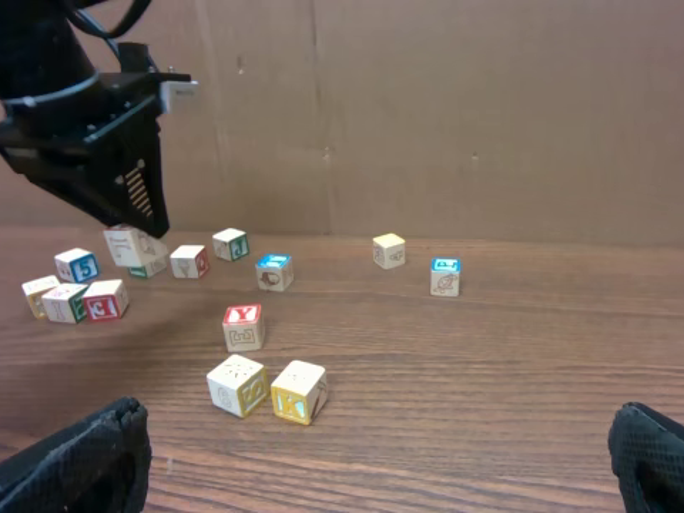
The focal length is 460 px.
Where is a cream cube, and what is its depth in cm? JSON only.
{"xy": [238, 378], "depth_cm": 33.5}
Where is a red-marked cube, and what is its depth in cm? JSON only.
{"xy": [104, 298], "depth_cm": 45.3}
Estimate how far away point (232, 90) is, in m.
0.58
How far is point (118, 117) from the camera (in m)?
0.30
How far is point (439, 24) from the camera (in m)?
0.52
